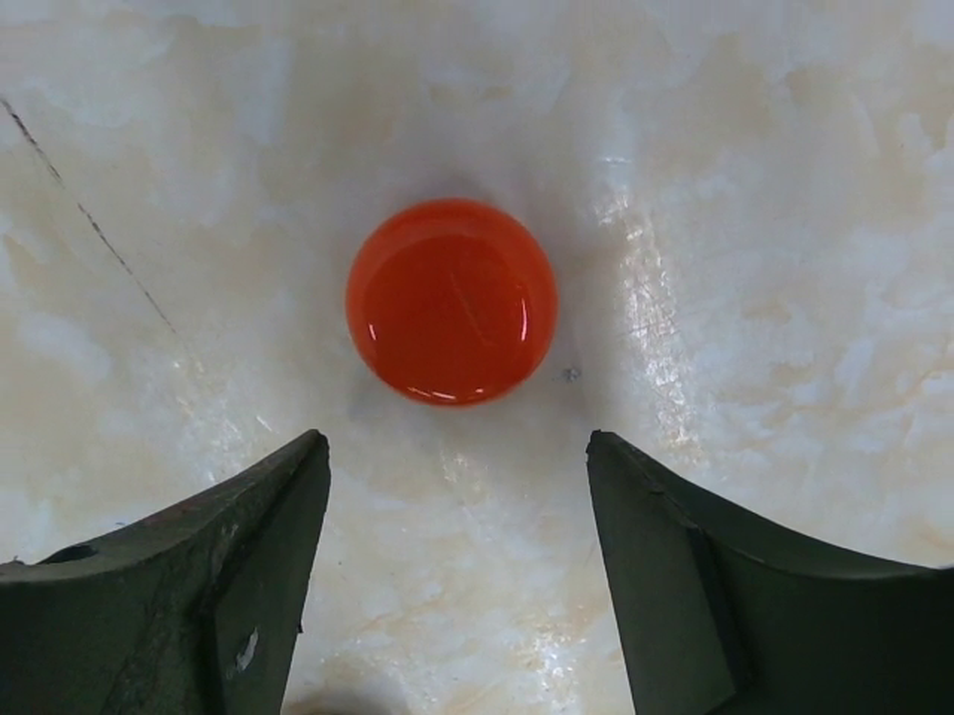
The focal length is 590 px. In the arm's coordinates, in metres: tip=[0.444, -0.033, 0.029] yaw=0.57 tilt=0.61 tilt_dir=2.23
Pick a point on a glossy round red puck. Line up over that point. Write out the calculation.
Glossy round red puck: pixel (452, 303)
Spot straight below the gripper: (465, 426)
Gap right in the image ≈ -0.002 m
Gap up in the image ≈ 0.038 m
Image right, in the arm's axes = (cos(yaw), sin(yaw)) = (cos(0.57), sin(0.57)) = (0.842, 0.540)
Image up, in the arm's axes = (-sin(yaw), cos(yaw)) = (-0.540, 0.842)
Move = gap right * image right + gap up * image up = -0.002 * (0.842, 0.540) + 0.038 * (-0.540, 0.842) = (-0.022, 0.031) m
Goal = tip + move = (0.444, -0.033) + (-0.022, 0.031) = (0.422, -0.002) m
Distance to move = sqrt((-0.022)^2 + 0.031^2) = 0.038 m
Lined up before moving (within 0.02 m)? 0.038 >= 0.02, so no
